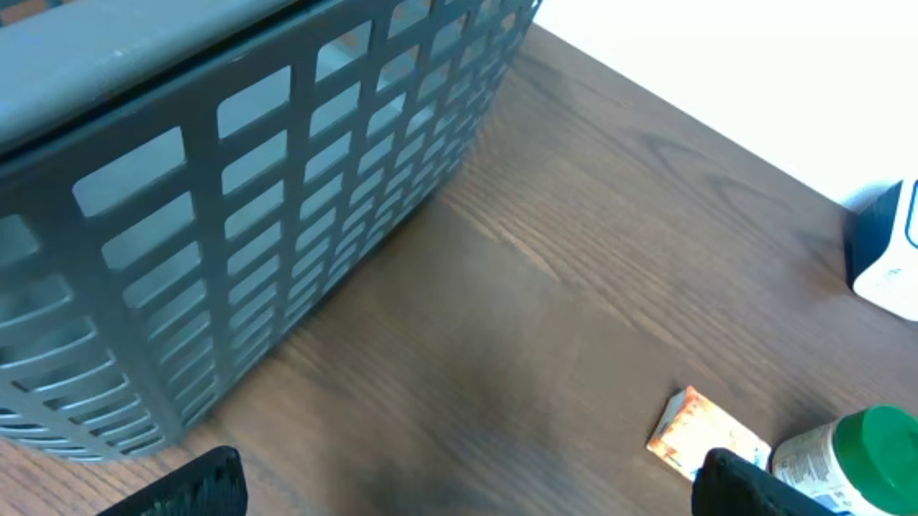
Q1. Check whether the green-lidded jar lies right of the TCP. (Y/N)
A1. Y

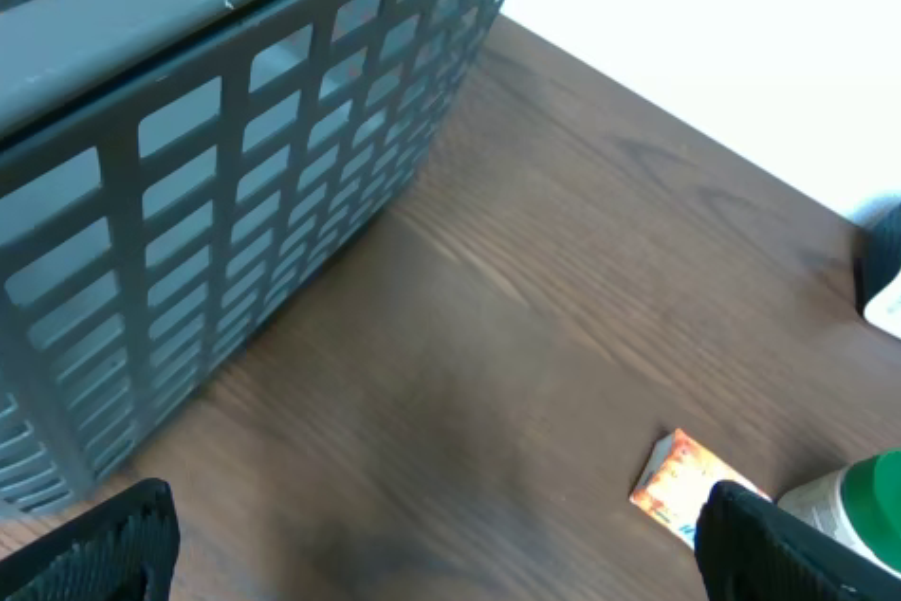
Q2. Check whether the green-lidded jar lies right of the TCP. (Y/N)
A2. Y

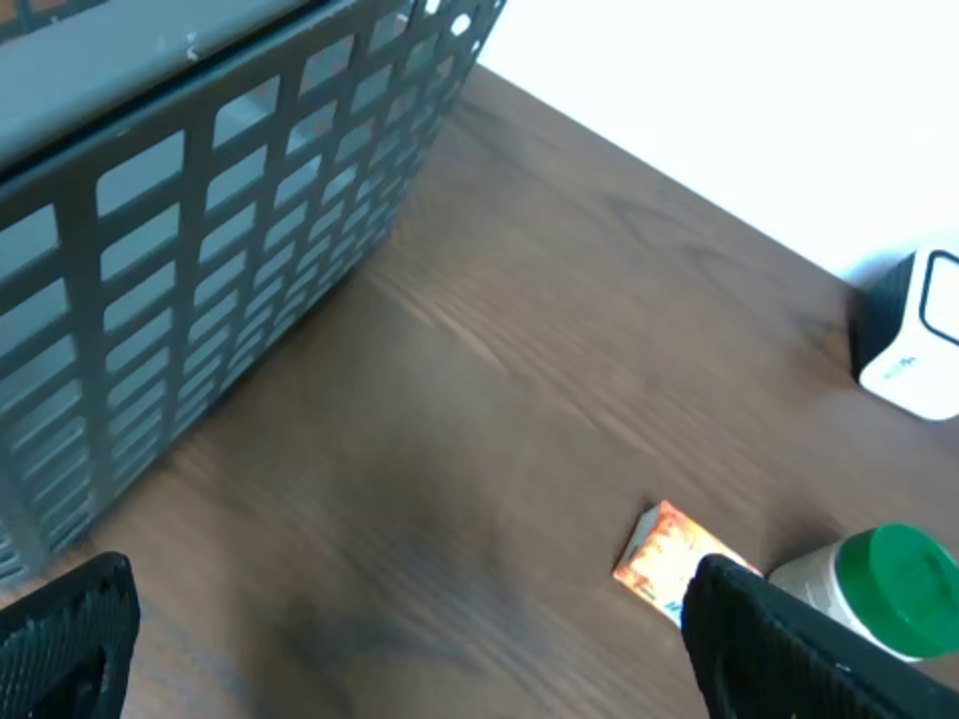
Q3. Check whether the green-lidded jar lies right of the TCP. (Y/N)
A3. Y

